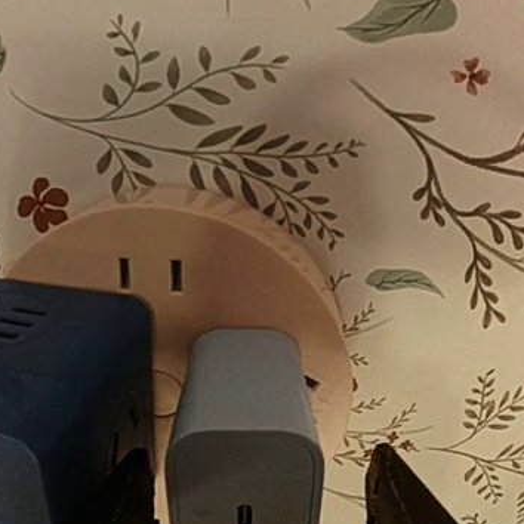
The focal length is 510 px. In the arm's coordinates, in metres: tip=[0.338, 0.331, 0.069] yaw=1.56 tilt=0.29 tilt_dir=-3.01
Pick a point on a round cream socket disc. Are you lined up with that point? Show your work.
Round cream socket disc: pixel (213, 265)
Going straight down, the gripper lands at: (259, 471)
Error right in the image: about -0.011 m
Error up in the image: about 0.037 m
Image right, in the arm's axes = (cos(yaw), sin(yaw)) = (cos(1.56), sin(1.56)) = (0.011, 1.000)
Image up, in the arm's axes = (-sin(yaw), cos(yaw)) = (-1.000, 0.011)
Move = error right * image right + error up * image up = -0.011 * (0.011, 1.000) + 0.037 * (-1.000, 0.011) = (-0.037, -0.011) m
Target = tip + move = (0.338, 0.331) + (-0.037, -0.011) = (0.301, 0.320) m
Length of the move = sqrt((-0.037)^2 + (-0.011)^2) = 0.039 m
Lined up (within 0.02 m)? 0.039 >= 0.02, so no
